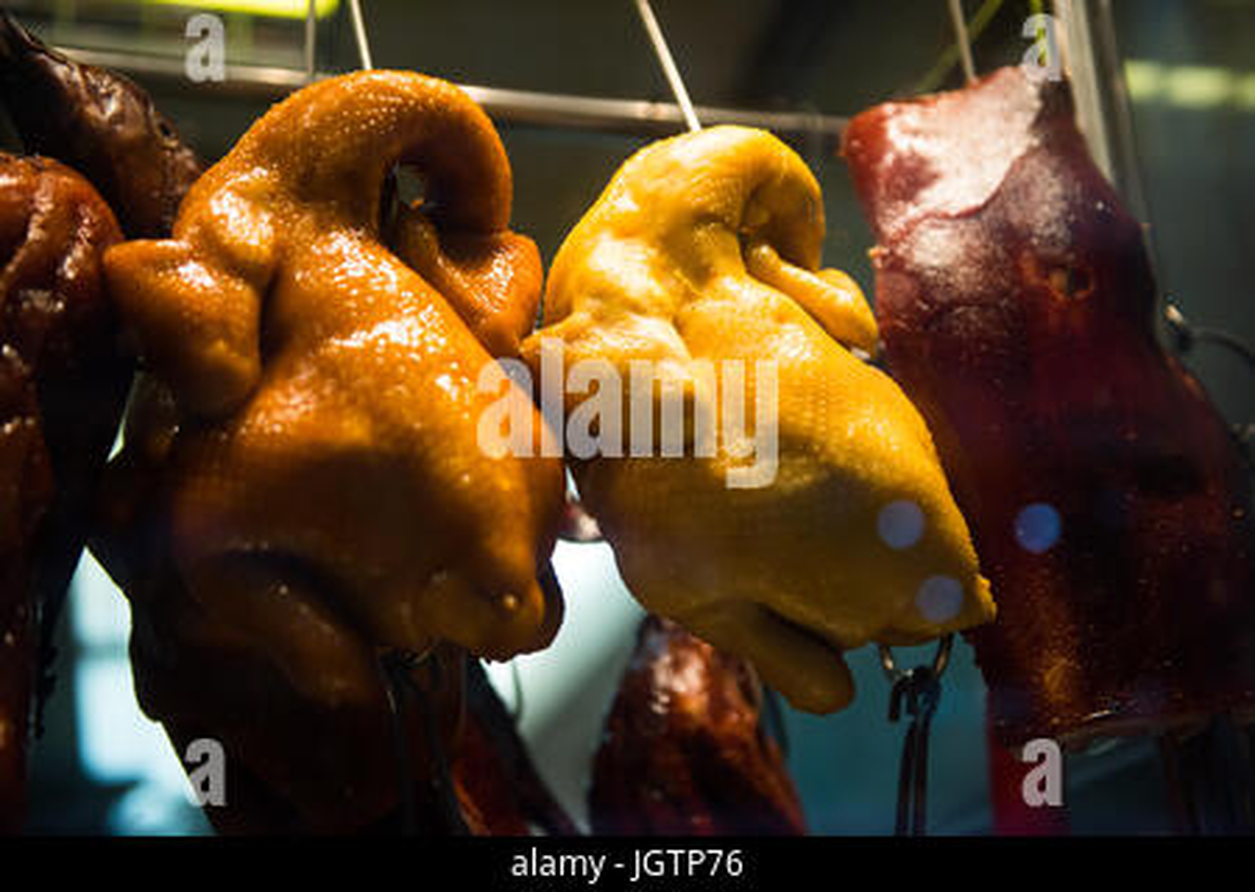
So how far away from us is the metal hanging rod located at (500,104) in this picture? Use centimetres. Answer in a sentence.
The camera sees the metal hanging rod located at (500,104) at a depth of 102 centimetres.
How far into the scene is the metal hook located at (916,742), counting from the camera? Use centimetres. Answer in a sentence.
The metal hook located at (916,742) appears at a camera distance of 76 centimetres.
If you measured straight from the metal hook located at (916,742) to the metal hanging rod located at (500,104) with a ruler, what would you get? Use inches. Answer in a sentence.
Going straight from the metal hook located at (916,742) to the metal hanging rod located at (500,104) covers 18 inches.
